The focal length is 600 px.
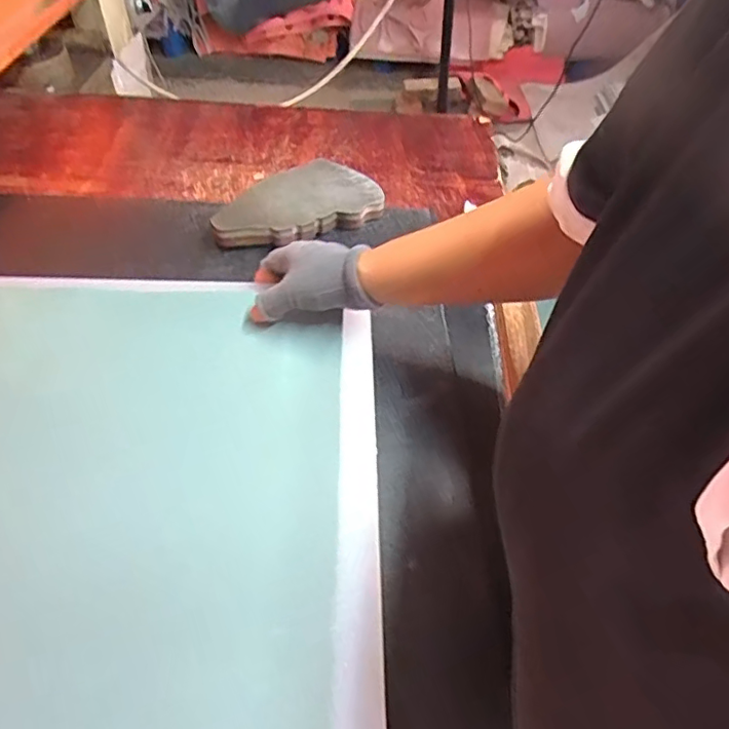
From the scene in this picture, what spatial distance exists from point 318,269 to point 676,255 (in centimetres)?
32.4

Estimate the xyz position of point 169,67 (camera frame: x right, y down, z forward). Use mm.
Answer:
(-773, -1180, 2399)

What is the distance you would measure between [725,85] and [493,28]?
264.1 centimetres

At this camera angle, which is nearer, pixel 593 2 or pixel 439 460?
pixel 439 460

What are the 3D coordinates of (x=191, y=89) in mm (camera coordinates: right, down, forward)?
(-684, -1085, 2388)

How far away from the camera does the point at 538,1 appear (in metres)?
2.45

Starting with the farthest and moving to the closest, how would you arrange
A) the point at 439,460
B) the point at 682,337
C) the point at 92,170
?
1. the point at 92,170
2. the point at 439,460
3. the point at 682,337

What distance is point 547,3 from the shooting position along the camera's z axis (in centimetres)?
240.9

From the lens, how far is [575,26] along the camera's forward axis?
2350 millimetres

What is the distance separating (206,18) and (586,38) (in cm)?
145.4

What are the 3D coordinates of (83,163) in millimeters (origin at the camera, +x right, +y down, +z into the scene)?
(-343, -245, 738)

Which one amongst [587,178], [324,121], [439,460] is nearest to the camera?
[587,178]

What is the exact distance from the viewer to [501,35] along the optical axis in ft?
8.22

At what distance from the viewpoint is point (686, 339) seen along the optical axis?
200 millimetres

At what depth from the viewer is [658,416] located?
0.20m

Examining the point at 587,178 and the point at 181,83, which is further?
the point at 181,83

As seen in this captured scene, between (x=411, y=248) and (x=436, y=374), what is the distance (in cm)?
12.4

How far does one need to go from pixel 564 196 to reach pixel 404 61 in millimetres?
2455

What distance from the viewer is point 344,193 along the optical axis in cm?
68.6

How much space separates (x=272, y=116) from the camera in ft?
2.79

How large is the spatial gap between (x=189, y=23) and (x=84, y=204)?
218.6 cm

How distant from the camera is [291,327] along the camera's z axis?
0.53 m
